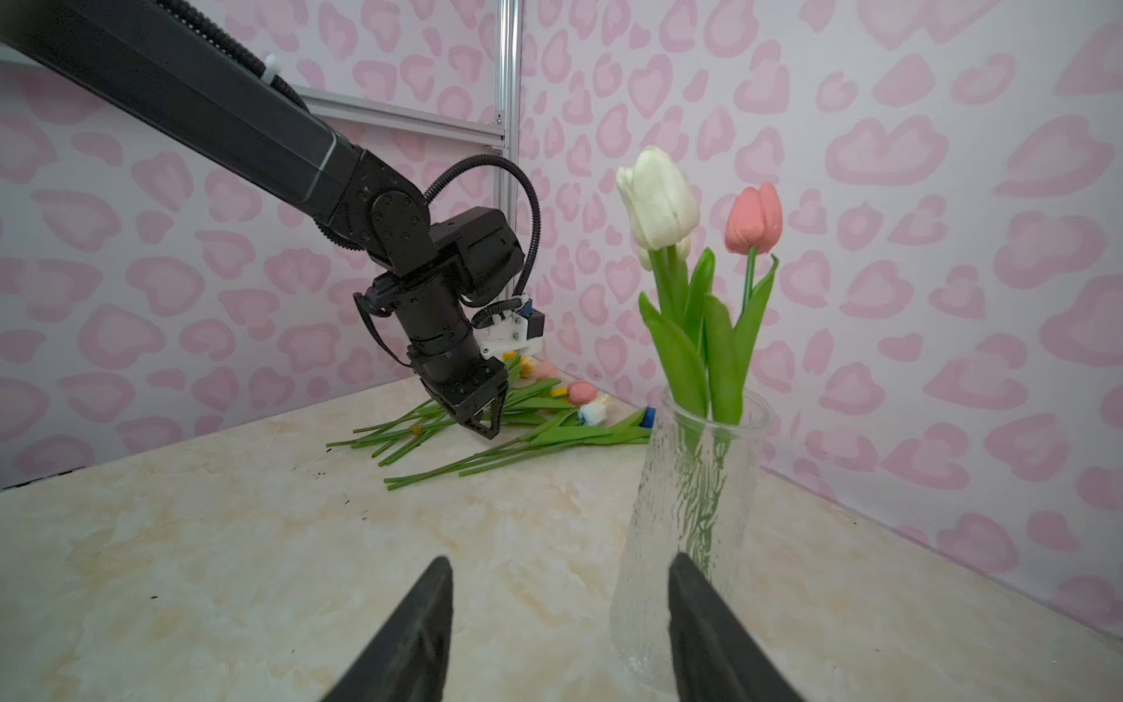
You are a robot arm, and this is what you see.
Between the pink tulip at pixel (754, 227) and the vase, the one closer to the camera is the vase.
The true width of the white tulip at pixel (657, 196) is 31 millimeters.
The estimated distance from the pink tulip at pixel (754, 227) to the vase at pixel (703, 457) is 145 millimeters.
